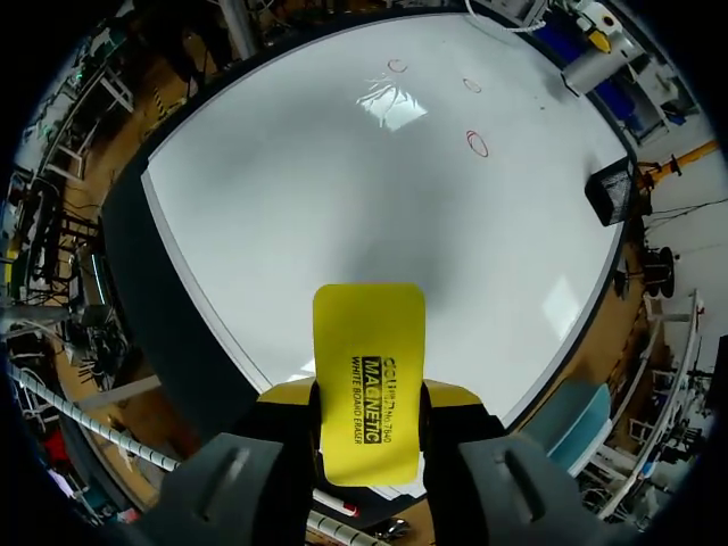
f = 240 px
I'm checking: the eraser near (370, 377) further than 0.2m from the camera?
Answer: nope
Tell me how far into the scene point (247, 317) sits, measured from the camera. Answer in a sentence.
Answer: It's roughly 0.201m from the lens.
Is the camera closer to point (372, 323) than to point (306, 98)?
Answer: yep
